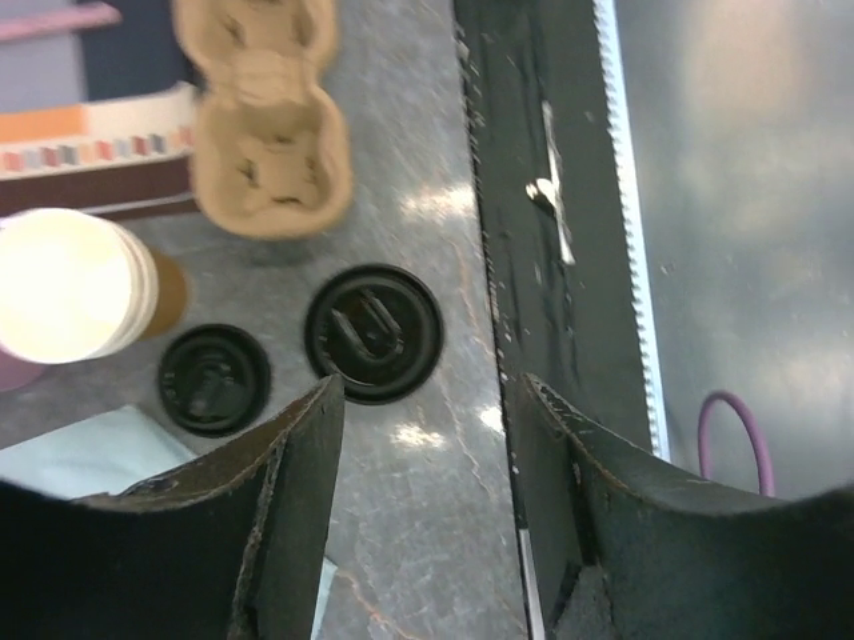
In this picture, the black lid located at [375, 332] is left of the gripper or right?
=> Left.
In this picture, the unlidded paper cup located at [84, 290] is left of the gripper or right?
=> Left.
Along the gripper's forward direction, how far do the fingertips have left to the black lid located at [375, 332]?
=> Approx. 11.6 cm.
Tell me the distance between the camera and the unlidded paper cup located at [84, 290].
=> Approx. 29.7 cm.
